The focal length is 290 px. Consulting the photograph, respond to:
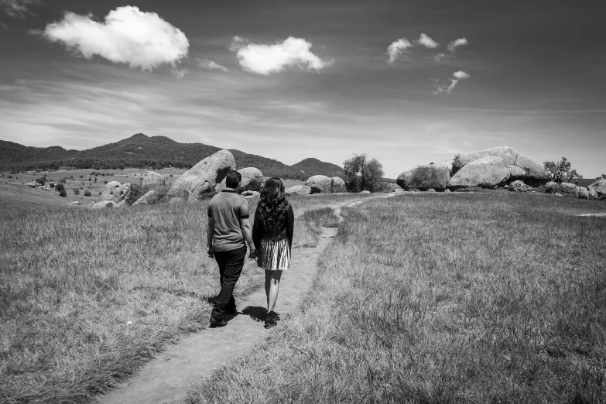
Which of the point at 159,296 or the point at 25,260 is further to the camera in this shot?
the point at 25,260

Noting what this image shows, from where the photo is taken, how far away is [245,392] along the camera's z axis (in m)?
3.29

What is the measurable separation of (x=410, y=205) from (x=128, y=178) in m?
69.8

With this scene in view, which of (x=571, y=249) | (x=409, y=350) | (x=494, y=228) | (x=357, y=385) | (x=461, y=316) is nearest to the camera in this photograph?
(x=357, y=385)

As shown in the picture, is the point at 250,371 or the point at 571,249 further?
the point at 571,249

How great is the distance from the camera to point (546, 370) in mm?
3691

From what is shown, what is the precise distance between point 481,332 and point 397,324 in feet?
4.41

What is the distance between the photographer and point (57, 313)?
5.05m

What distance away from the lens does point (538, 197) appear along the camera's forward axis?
35281 millimetres

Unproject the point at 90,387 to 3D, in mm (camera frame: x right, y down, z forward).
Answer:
(-2558, 2236, 3482)

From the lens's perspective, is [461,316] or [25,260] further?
[25,260]

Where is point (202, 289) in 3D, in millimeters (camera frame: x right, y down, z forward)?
(-2347, 2031, 6734)

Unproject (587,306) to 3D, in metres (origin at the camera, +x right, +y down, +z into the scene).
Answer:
(5.65, 2.07, 5.75)

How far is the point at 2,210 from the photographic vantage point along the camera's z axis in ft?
75.6

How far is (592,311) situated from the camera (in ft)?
18.0

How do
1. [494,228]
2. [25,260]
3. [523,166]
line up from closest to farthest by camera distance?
1. [25,260]
2. [494,228]
3. [523,166]

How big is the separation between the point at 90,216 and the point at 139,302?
1207cm

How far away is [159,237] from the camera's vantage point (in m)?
10.7

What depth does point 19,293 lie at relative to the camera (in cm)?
575

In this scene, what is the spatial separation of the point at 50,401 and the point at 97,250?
22.0ft

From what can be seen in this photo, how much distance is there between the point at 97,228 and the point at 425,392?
42.5ft

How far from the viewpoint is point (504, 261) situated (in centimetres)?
920

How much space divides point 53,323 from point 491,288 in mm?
8834
